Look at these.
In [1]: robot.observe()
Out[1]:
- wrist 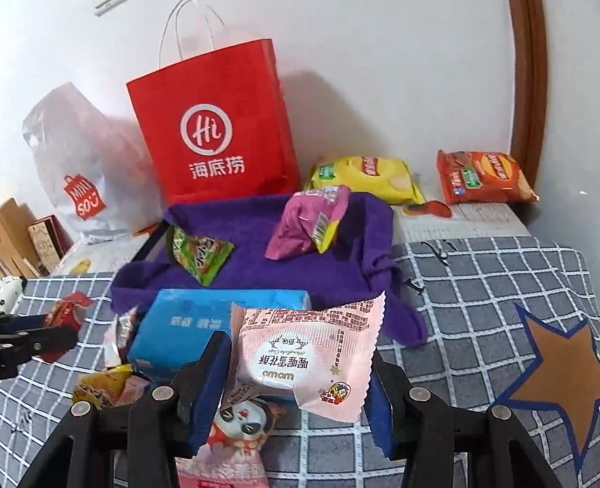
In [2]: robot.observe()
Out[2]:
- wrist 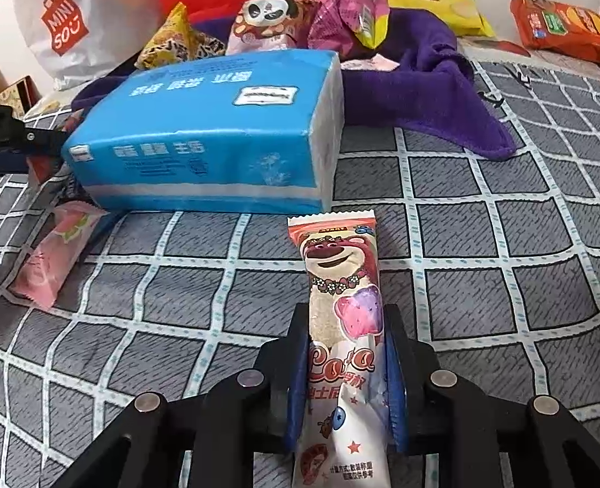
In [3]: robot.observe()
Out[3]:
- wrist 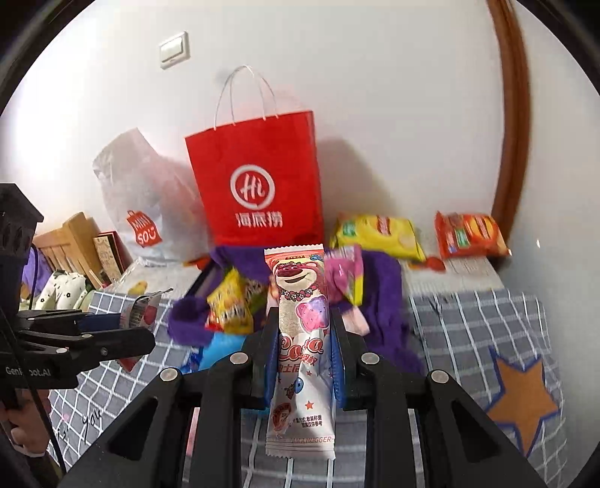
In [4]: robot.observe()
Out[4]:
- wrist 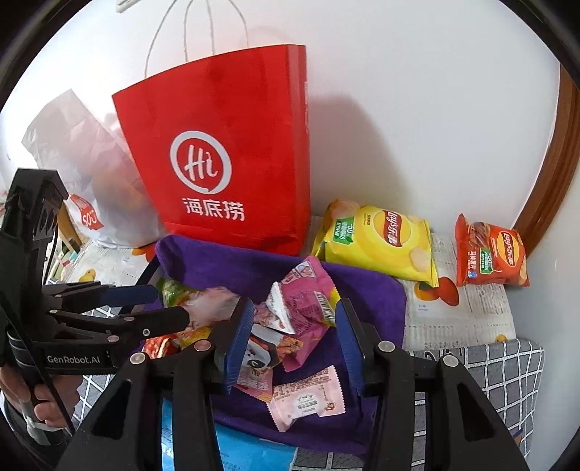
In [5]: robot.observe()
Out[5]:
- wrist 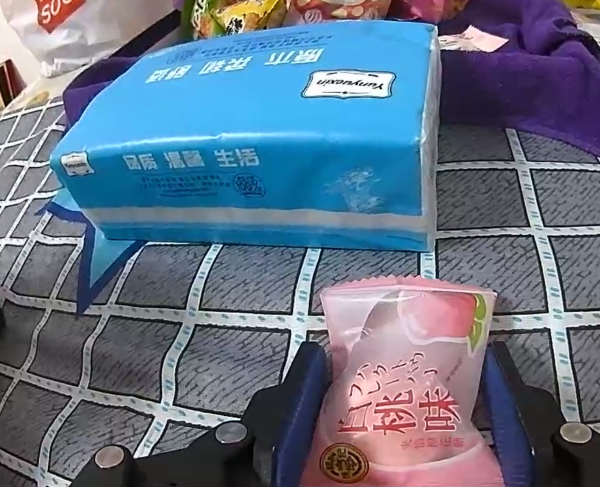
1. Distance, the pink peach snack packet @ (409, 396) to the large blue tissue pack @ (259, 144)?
8.1 cm
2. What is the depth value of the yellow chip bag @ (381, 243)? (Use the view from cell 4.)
28.7 cm
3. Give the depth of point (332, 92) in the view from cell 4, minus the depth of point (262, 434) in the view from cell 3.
5.1 cm
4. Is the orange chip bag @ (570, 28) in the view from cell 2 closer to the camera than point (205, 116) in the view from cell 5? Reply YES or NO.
NO
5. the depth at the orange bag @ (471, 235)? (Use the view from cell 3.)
40.7 cm
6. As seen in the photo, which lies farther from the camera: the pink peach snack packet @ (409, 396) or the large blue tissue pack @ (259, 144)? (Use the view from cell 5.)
The large blue tissue pack
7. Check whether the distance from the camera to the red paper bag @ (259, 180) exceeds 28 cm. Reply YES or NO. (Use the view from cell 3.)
YES
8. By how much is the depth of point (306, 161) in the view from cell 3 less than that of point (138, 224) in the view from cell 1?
14.1 cm
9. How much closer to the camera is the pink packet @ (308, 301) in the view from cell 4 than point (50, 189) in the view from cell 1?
19.8 cm
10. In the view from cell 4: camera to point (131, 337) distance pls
9.2 cm
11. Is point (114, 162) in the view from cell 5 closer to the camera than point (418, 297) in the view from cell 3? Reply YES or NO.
YES
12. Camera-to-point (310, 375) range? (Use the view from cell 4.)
20.6 cm
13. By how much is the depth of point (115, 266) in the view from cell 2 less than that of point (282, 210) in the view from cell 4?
7.8 cm
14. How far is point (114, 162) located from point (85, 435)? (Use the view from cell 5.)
9.7 cm
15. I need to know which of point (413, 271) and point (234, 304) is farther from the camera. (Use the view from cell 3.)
Point (413, 271)
